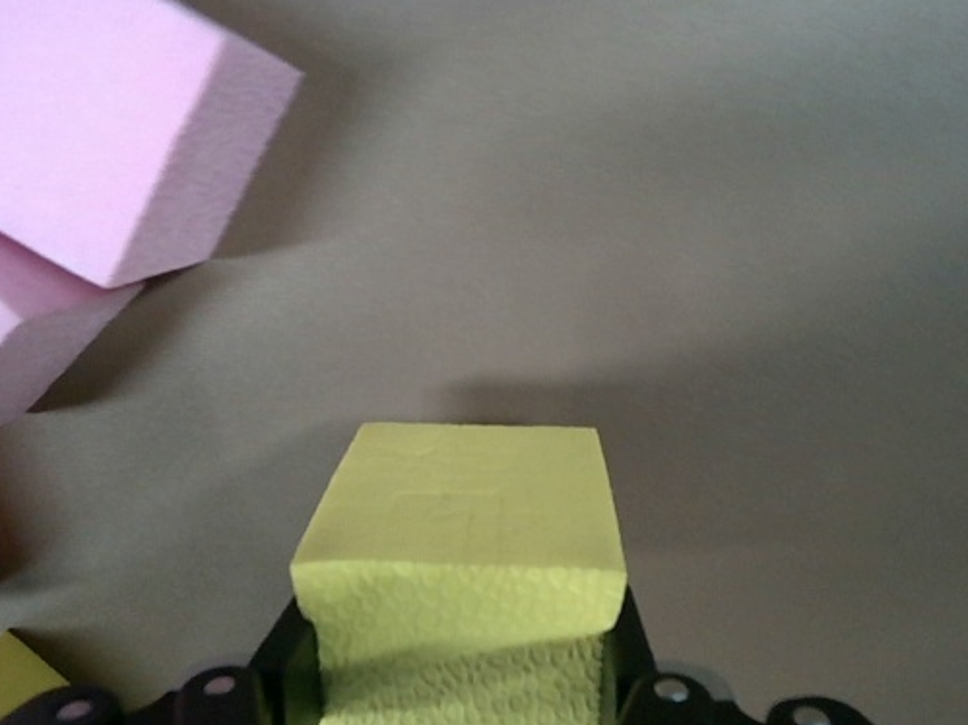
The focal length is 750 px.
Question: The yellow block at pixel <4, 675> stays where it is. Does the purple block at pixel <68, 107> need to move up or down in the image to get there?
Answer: down

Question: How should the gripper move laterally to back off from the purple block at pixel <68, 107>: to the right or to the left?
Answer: right

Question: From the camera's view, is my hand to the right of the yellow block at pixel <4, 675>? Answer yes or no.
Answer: yes

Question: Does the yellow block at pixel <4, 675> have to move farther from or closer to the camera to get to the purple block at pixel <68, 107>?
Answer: closer

